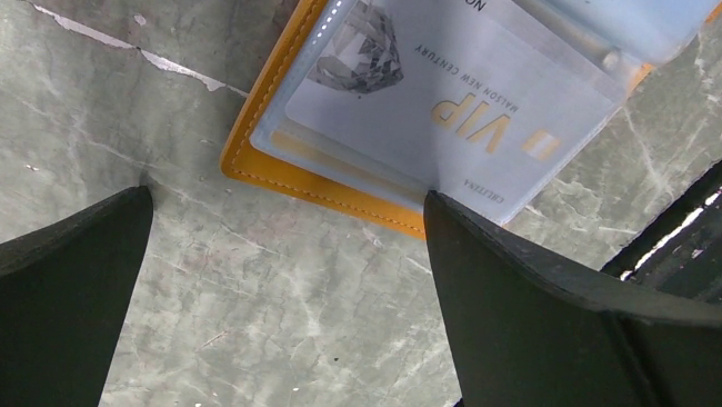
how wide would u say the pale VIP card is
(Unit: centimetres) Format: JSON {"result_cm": 5.4}
